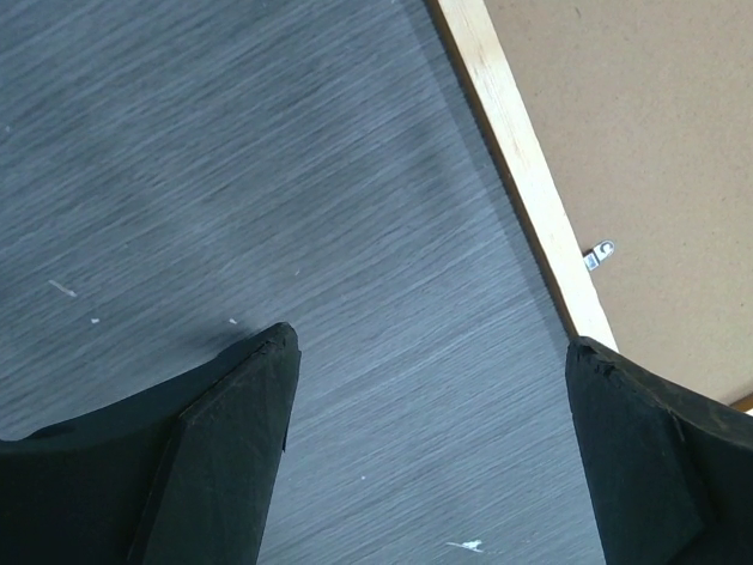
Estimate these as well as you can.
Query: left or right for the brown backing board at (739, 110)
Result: right
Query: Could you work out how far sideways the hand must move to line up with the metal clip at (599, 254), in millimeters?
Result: right: 76 mm
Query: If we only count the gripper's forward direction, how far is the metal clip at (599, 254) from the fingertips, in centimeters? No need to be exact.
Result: ~8 cm
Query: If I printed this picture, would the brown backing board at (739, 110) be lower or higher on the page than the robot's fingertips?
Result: higher
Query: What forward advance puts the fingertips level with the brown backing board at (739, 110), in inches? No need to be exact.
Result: ~5 in
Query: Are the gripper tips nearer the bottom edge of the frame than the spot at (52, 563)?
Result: no
